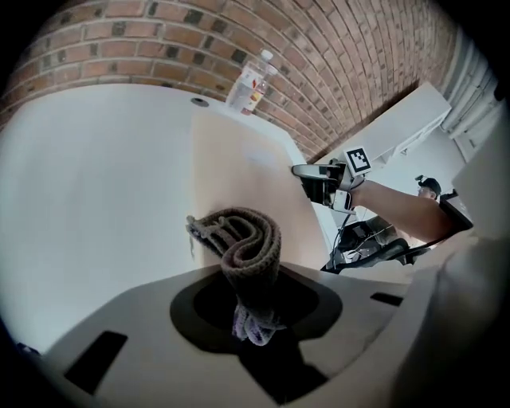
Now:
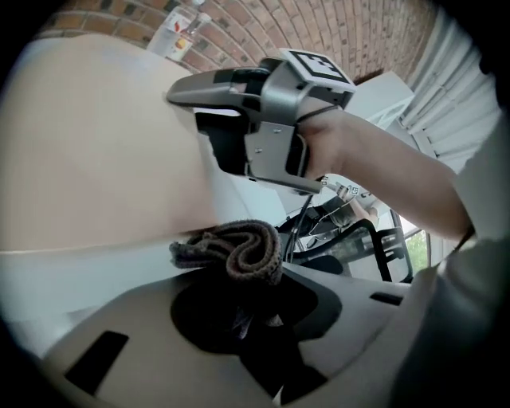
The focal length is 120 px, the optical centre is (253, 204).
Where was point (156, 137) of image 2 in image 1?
[309, 226]
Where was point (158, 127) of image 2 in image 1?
[308, 220]
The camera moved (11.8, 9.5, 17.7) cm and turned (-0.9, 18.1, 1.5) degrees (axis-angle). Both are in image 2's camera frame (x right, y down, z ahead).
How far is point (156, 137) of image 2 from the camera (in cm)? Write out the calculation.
Match in image 1: (309, 226)
Lens distortion: too large to triangulate
Depth by eye ≈ 9.4 cm
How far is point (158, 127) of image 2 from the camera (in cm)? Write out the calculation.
Match in image 1: (308, 220)
Lens distortion: too large to triangulate
Depth by eye ≈ 9.6 cm
